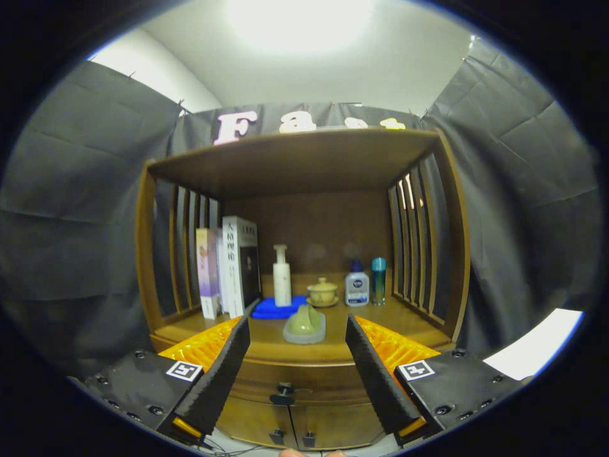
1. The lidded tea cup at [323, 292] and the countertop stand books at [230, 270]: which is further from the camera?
the lidded tea cup
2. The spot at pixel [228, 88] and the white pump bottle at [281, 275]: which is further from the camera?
the spot at pixel [228, 88]
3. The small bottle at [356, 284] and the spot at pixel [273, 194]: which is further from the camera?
the spot at pixel [273, 194]
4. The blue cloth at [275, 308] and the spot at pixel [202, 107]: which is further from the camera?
the spot at pixel [202, 107]
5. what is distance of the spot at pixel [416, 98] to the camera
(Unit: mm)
about 1943 millimeters
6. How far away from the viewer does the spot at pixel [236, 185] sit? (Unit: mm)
about 492 millimeters
